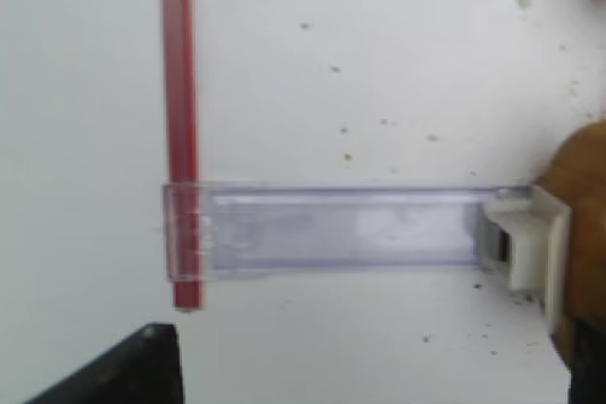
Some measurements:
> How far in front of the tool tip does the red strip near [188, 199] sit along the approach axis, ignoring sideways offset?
~115mm
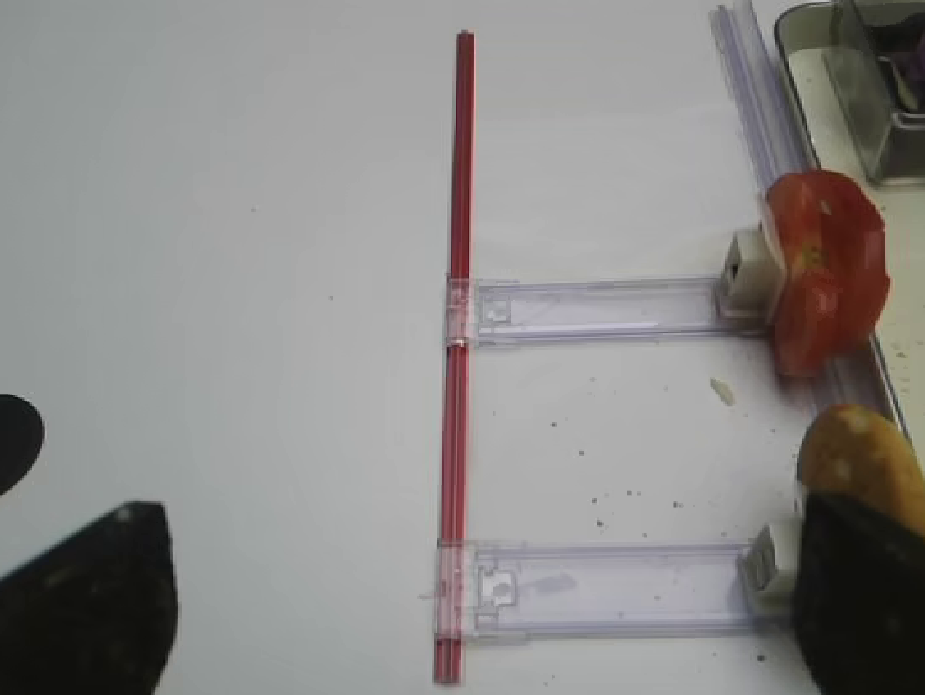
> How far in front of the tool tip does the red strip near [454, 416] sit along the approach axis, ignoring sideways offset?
~240mm
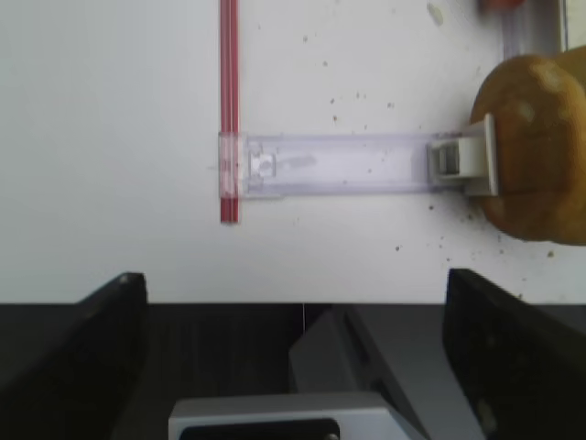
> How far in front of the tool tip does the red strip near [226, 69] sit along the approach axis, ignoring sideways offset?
~171mm
